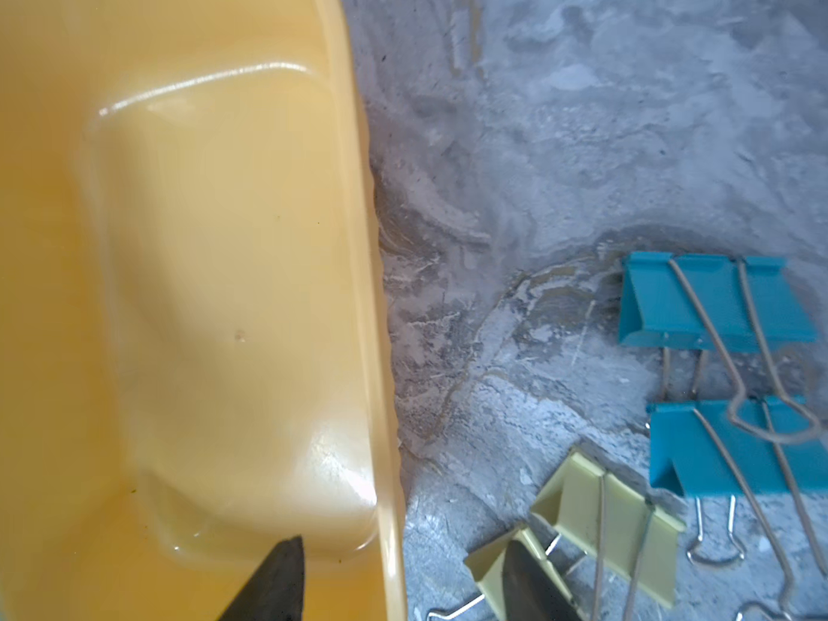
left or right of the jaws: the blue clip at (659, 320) The blue clip at (659, 320)? right.
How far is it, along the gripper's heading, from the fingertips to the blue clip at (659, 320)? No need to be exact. 0.06 m ahead.
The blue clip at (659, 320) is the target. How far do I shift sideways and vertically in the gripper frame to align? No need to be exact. You'd move 0.09 m to the right and 0.03 m up.
